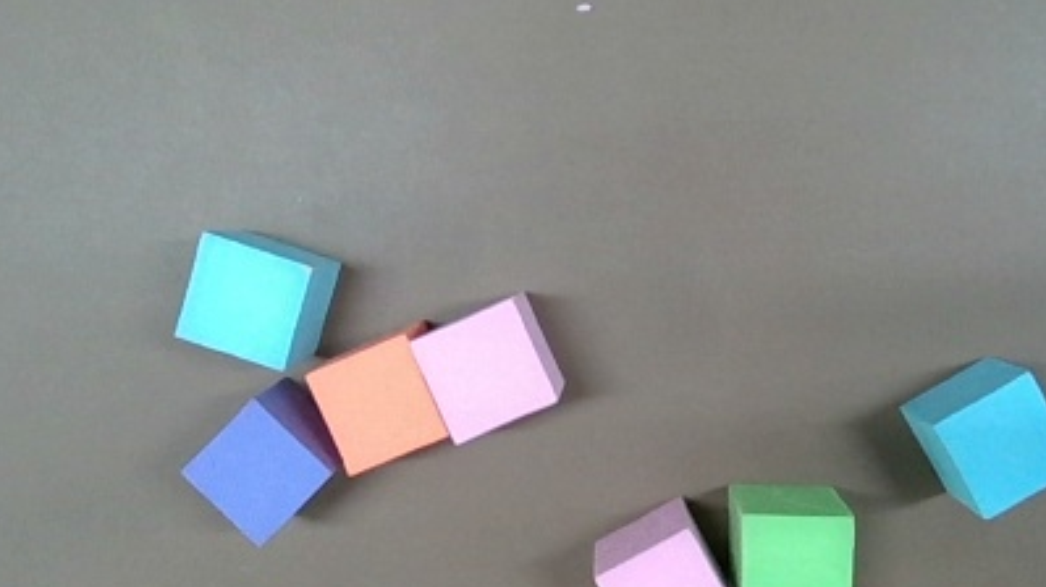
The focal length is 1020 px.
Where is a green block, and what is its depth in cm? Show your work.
Pixel: (793, 533)
Edges: (732, 552), (853, 552)
Span in the image = 853 - 732 = 121 px
Physical span ≈ 6.5 cm
Depth = focal length * physical span / span in the image = 1020 * 6.5 / 121 = 54.8 cm
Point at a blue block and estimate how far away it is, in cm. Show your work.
Pixel: (997, 446)
Edges: (957, 376), (1027, 497)
Span in the image = sqrt((1027 - 957)^2 + (497 - 376)^2) = 140 px
Physical span ≈ 7.5 cm
Depth = focal length * physical span / span in the image = 1020 * 7.5 / 140 = 54.6 cm
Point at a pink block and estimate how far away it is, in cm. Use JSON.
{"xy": [659, 577], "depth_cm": 55.1}
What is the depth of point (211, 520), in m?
0.61
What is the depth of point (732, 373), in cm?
59.8
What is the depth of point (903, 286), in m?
0.59
